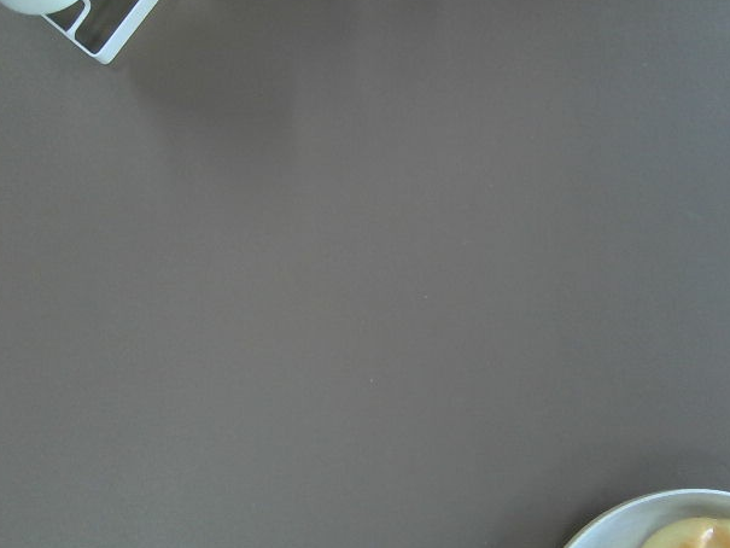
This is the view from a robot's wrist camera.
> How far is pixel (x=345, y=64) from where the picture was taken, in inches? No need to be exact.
I'd say 14 in.
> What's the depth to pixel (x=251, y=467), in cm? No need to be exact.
Estimated at 36 cm.
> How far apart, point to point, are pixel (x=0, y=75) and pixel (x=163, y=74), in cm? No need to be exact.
They're about 11 cm apart.
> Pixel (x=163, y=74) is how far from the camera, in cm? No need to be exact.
The depth is 36 cm.
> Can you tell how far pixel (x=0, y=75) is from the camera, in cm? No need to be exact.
Roughly 37 cm.
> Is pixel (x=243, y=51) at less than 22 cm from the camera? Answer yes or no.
no
